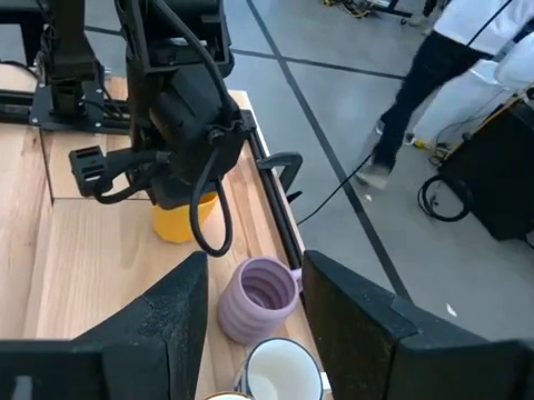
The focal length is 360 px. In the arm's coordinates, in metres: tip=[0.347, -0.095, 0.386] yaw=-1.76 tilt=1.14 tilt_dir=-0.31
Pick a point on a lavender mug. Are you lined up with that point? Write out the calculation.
Lavender mug: pixel (248, 306)
Where the gripper would land if lowered vertically: below the image
Offset right in the image ~ 0.097 m
Offset up in the image ~ 0.149 m
Image right, in the arm's axes = (cos(yaw), sin(yaw)) = (cos(-1.76), sin(-1.76)) = (-0.188, -0.982)
Image up, in the arm's axes = (-sin(yaw), cos(yaw)) = (0.982, -0.188)
Move = offset right * image right + offset up * image up = 0.097 * (-0.188, -0.982) + 0.149 * (0.982, -0.188) = (0.128, -0.123) m
Goal = tip + move = (0.347, -0.095) + (0.128, -0.123) = (0.475, -0.218) m
Distance to move = sqrt(0.128**2 + (-0.123)**2) = 0.178 m
Lined up (within 0.02 m)? 0.178 >= 0.02, so no
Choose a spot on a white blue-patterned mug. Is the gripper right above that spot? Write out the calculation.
White blue-patterned mug: pixel (280, 376)
Where the gripper would land if lowered vertically: below the image
Offset right in the image ~ 0.146 m
Offset up in the image ~ 0.084 m
Image right, in the arm's axes = (cos(yaw), sin(yaw)) = (cos(-1.76), sin(-1.76)) = (-0.188, -0.982)
Image up, in the arm's axes = (-sin(yaw), cos(yaw)) = (0.982, -0.188)
Move = offset right * image right + offset up * image up = 0.146 * (-0.188, -0.982) + 0.084 * (0.982, -0.188) = (0.055, -0.159) m
Goal = tip + move = (0.347, -0.095) + (0.055, -0.159) = (0.402, -0.254) m
Distance to move = sqrt(0.055**2 + (-0.159)**2) = 0.168 m
Lined up (within 0.02 m)? 0.168 >= 0.02, so no
